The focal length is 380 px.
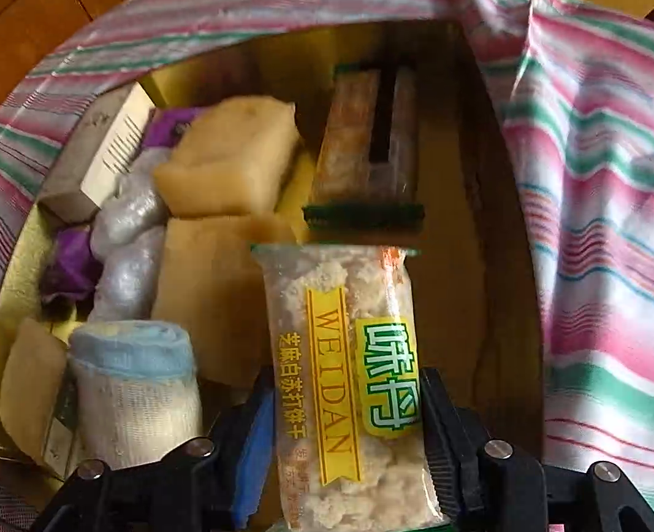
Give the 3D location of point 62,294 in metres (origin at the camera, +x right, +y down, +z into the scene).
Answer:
(-0.160, 0.016, 0.186)

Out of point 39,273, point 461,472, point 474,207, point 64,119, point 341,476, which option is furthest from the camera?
point 64,119

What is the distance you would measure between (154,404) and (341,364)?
0.222ft

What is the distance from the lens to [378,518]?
0.291 feet

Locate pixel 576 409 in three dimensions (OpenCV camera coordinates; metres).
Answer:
(0.098, 0.057, 0.118)

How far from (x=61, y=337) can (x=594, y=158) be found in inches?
13.91

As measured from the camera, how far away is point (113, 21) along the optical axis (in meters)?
0.471

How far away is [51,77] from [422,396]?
0.695m

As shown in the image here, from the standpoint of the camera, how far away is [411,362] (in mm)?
102

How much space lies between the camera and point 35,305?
194mm

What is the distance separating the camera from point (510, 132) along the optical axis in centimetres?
18.4

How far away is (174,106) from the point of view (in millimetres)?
253

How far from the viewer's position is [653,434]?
11.1 centimetres

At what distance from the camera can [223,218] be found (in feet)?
0.532

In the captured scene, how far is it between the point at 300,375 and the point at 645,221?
197 mm

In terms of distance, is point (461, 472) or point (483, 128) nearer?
point (461, 472)

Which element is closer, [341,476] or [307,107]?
[341,476]

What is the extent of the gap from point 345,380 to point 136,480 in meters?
0.062

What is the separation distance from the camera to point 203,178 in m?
0.161

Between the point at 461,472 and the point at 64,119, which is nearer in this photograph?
the point at 461,472

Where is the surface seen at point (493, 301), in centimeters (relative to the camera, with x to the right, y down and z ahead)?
(7.3, 1.6, 15.5)

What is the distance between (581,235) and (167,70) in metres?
0.280

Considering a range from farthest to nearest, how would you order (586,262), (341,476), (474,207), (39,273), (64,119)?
(64,119), (39,273), (474,207), (586,262), (341,476)
